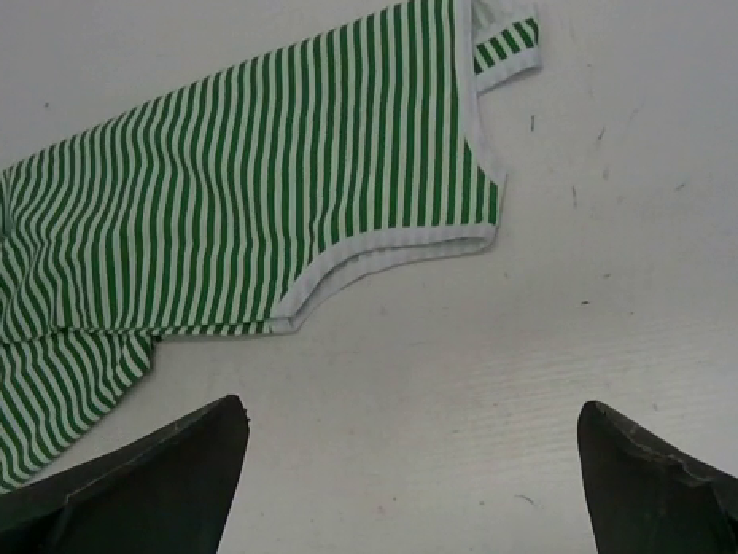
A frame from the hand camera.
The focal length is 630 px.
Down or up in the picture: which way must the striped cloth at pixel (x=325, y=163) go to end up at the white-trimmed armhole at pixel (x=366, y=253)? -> Down.
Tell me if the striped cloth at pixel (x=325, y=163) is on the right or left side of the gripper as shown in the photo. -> Left.
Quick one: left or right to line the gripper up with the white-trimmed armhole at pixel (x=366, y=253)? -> Left.
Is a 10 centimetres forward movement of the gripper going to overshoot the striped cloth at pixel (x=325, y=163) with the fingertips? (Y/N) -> N.
